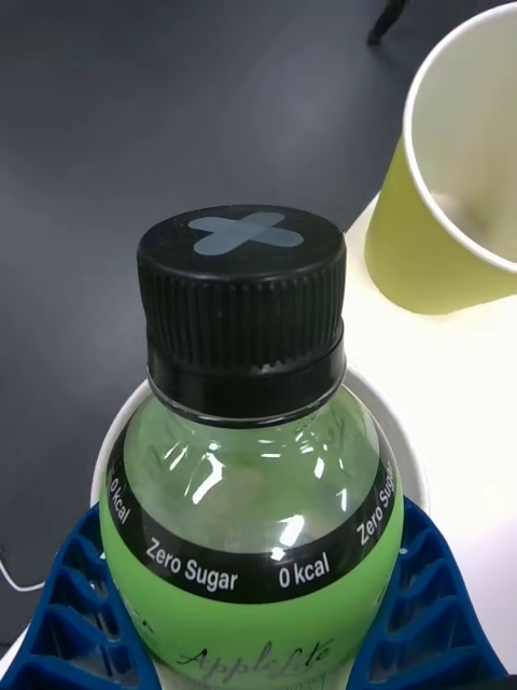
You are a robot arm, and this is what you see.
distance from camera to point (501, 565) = 46.2 cm
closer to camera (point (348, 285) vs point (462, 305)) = Point (462, 305)
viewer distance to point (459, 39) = 30.4 cm
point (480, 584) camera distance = 45.9 cm
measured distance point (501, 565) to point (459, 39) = 50.5 cm
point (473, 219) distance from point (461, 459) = 28.8 cm
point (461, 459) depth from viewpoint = 48.2 cm
